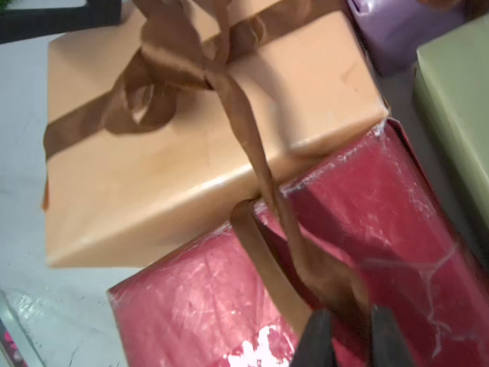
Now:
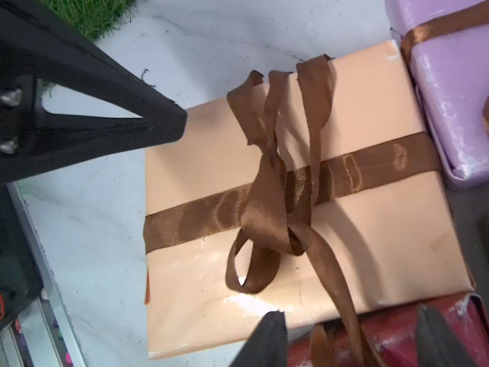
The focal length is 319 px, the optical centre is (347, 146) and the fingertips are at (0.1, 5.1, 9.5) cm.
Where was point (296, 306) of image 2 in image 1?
[204, 168]
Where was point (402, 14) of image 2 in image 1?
out of view
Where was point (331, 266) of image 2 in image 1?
[241, 107]
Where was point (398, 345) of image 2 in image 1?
[318, 178]
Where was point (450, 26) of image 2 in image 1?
out of view
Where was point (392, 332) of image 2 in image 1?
[312, 170]
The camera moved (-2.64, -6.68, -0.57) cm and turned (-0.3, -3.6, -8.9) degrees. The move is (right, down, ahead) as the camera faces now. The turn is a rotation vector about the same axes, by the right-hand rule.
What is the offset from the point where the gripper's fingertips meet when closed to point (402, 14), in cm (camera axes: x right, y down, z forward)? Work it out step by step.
Same point in image 1: out of view, so can't triangulate
Depth by eye ~ 17.0 cm
Right of the camera ~ 3.0 cm
Down from the camera ~ -6.6 cm
From the fingertips = (right, down, depth) - fingertips = (3.0, -6.6, 17.0) - (0.1, 5.1, 9.5) = (2.9, -11.7, 7.5) cm
Between the fingers? no
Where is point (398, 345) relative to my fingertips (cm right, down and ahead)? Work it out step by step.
Same point in image 1: (318, 178)
Lens distortion: small
With the camera's turn undone = (318, 178) rotated by (0.3, 3.6, 8.9) degrees = (334, 173)
Shift in y = 173 - 345 = -172 px
Pixels from centre = 173 - 146 = 27 px
Depth = (focal length * move down - pixels from centre * move ahead) / shift = (319 * (-6.68) - 27 * (-0.57)) / (-172) = (-2130.92 - (-15.39)) / (-172) = -2115.53 / (-172) = 12.3 cm
Right of the camera ~ 2.0 cm
Down from the camera ~ 7.2 cm
From the fingertips = (right, down, depth) - fingertips = (2.0, 7.2, 12.3) - (0.1, 5.1, 9.5) = (1.9, 2.1, 2.8) cm
Between the fingers? no
